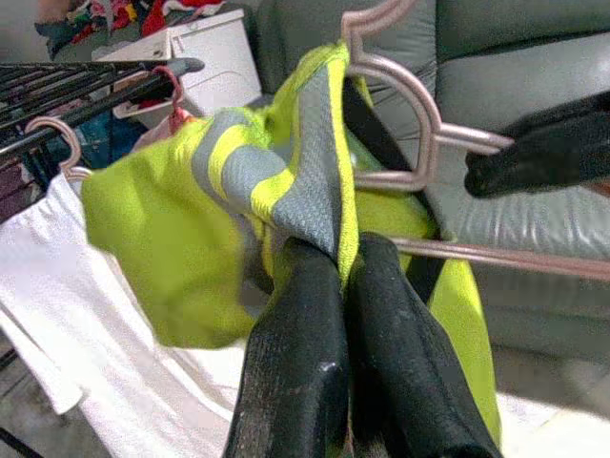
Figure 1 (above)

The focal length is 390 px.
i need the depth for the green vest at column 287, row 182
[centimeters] around 9.5 centimetres
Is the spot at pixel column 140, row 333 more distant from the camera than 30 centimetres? yes
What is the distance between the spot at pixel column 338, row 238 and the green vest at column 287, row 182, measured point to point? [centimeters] around 2.2 centimetres
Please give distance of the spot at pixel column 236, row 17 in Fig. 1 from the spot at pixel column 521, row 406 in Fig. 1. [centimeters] around 135.5 centimetres
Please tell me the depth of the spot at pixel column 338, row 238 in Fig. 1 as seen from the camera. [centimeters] around 8.2 centimetres
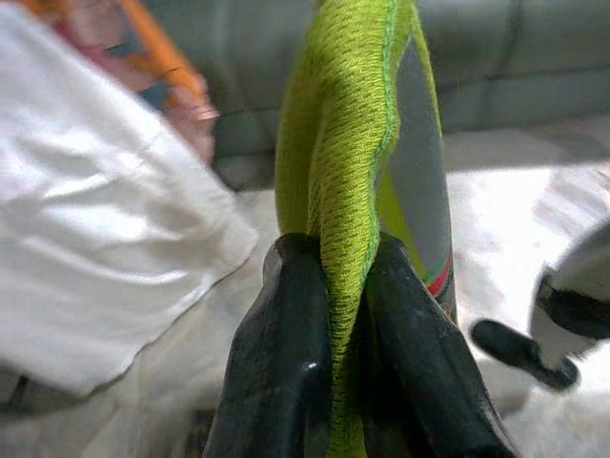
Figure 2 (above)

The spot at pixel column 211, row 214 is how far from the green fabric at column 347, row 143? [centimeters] around 70.3 centimetres
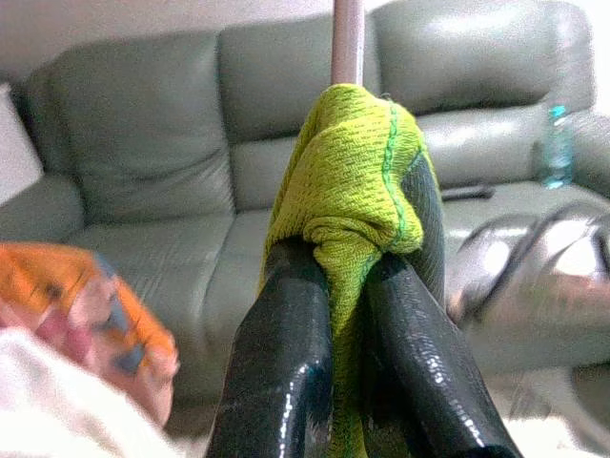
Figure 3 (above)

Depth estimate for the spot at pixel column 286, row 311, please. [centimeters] around 6.2 centimetres
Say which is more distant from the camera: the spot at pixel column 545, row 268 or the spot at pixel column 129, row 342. the spot at pixel column 129, row 342
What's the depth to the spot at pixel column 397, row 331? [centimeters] around 6.1 centimetres
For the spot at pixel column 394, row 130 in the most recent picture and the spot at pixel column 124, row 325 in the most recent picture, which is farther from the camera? the spot at pixel column 124, row 325 in the most recent picture
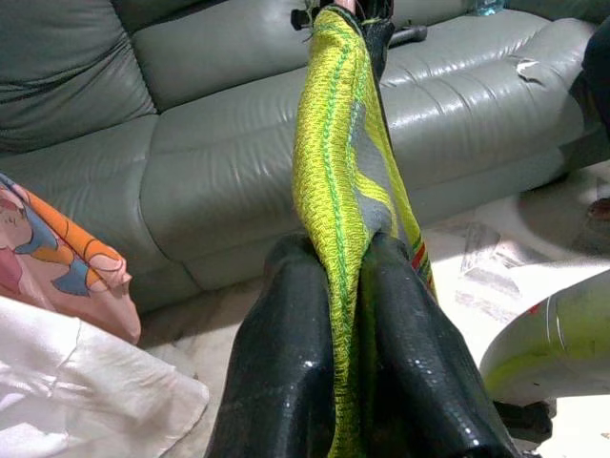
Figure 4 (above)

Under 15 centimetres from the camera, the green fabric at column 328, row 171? yes
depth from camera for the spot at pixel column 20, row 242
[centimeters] around 60.6 centimetres
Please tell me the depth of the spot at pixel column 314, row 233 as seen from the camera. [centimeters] around 8.1 centimetres
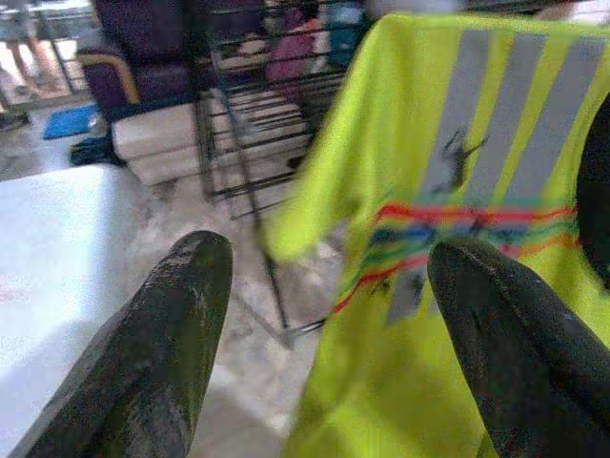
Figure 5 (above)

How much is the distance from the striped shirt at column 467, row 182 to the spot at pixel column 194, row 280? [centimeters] around 28.2 centimetres
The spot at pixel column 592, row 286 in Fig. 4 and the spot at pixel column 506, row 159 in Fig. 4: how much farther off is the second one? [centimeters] around 61.4 centimetres
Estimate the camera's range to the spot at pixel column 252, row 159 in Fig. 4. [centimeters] around 85.5 centimetres
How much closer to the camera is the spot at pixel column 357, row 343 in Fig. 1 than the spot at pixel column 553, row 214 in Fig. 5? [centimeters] 24.5 centimetres
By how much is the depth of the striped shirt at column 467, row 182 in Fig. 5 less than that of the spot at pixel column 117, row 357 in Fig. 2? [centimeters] 52.7 centimetres
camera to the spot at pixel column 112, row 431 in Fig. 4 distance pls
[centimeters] around 68.2 centimetres
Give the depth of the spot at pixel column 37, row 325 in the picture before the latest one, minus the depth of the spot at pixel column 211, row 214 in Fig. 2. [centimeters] -20.8 centimetres
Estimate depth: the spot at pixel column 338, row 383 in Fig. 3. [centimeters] around 7.1 centimetres
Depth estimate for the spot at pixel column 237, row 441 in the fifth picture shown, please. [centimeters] around 84.5 centimetres
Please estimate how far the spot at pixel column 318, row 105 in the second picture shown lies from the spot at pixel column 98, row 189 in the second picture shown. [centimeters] around 58.9 centimetres
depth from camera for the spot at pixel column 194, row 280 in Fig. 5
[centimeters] around 7.3 centimetres
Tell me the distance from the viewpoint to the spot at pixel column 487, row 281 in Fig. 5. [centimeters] around 7.3 centimetres
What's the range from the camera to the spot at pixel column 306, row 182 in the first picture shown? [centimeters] around 9.1 centimetres
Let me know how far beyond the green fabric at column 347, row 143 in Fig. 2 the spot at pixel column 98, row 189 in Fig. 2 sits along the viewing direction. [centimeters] around 50.3 centimetres
